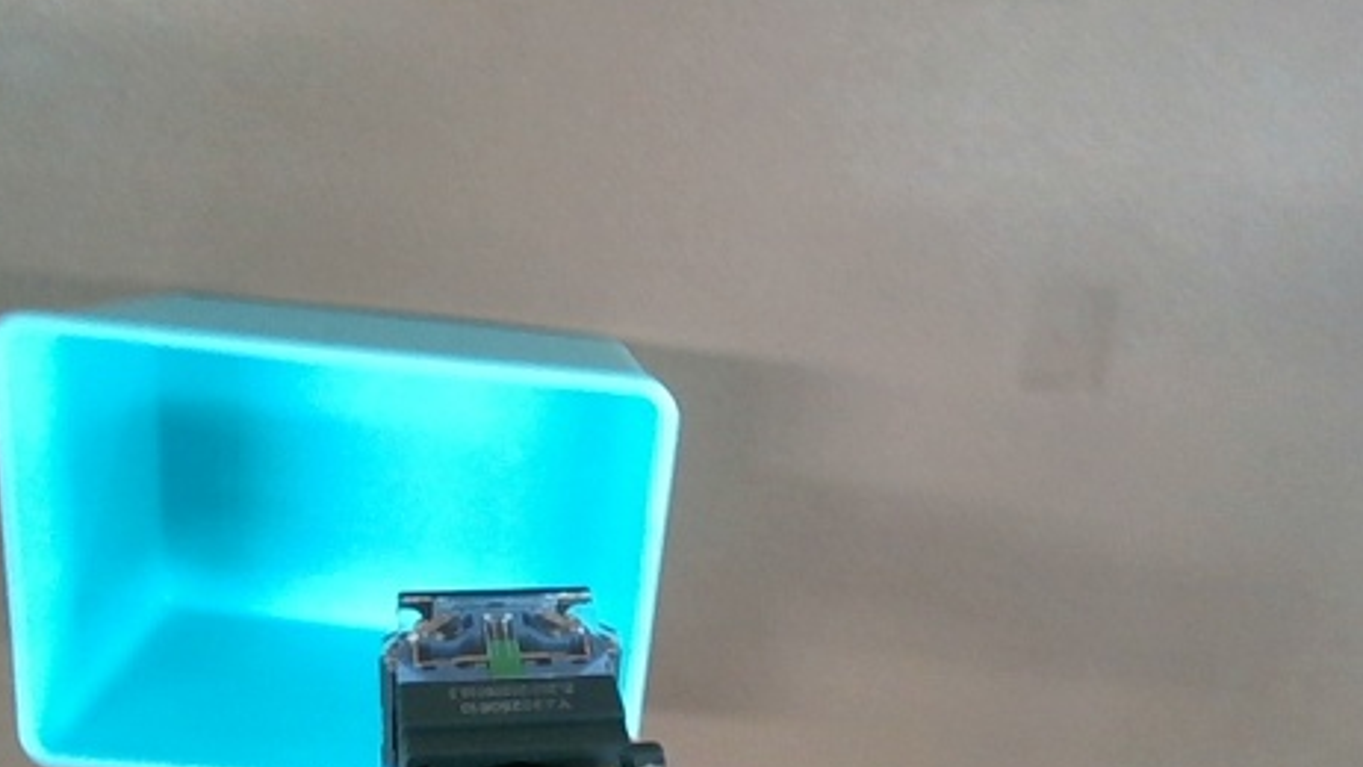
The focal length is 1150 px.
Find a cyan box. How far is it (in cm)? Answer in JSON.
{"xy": [234, 476], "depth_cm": 32.2}
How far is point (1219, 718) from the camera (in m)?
0.36
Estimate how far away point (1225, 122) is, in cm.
29.4
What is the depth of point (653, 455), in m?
0.25
